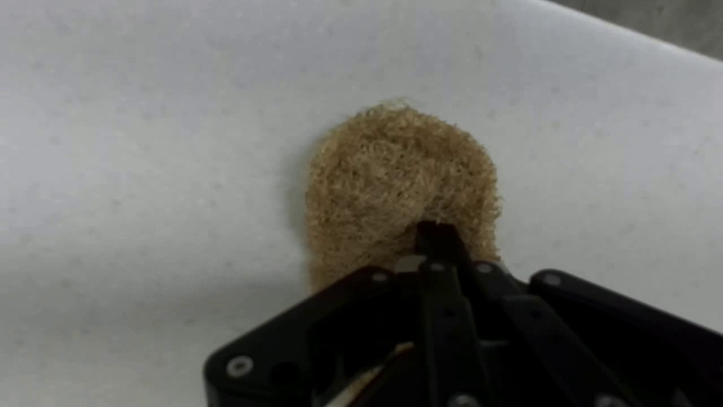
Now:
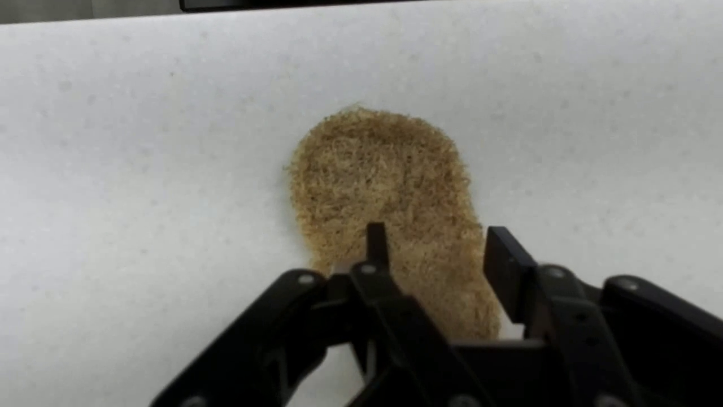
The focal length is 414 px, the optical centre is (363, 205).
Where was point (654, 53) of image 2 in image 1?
[599, 93]
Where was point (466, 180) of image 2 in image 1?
moved
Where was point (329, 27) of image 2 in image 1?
out of view
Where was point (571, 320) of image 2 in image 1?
on the gripper
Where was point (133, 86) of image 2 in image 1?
out of view
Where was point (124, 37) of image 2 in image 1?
out of view
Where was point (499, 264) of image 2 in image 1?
on the gripper
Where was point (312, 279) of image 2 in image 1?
on the gripper
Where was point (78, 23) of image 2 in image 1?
out of view
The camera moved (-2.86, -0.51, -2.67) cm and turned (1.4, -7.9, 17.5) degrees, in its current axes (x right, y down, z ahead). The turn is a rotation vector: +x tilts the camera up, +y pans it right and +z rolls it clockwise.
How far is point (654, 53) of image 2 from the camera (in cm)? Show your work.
Match in image 1: (599, 93)
Lens distortion: small
Corrected for the turn = (599, 93) rotated by (-1.4, 7.9, -17.5) degrees = (629, 15)
Shift in y = 15 − 53 = -38 px
Pixels from centre = 15 − 205 = -190 px
Depth = (focal length × move down − pixels from centre × move ahead) ÷ shift = (414 × (-0.51) − (-190) × (-2.67)) ÷ (-38) = (-211.14 − 507.3) ÷ (-38) = -718.44 ÷ (-38) = 18.9 cm
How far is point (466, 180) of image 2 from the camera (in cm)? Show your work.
Match in image 1: it moved, so can't triangulate
Estimated depth ≈ 19.4 cm
